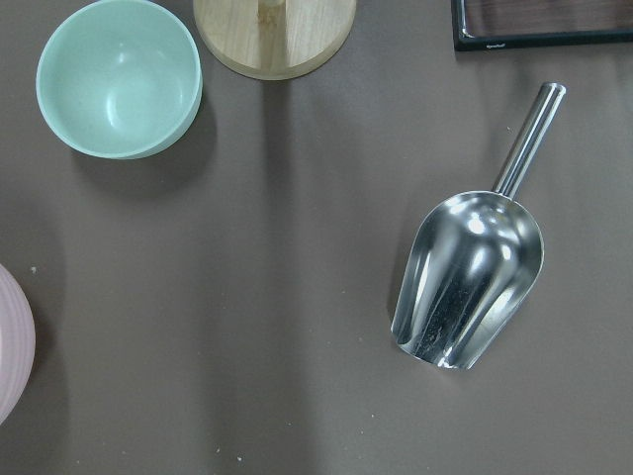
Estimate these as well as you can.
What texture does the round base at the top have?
It has a light wood grain.
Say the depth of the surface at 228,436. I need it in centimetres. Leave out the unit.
39.2
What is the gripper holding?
No gripper is visible, and nothing is seen being held.
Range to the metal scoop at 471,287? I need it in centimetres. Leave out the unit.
36.7
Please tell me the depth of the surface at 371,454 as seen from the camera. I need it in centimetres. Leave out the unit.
38.5
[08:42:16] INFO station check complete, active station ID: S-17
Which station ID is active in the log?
The active station ID is S-17.
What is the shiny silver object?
A metal scoop
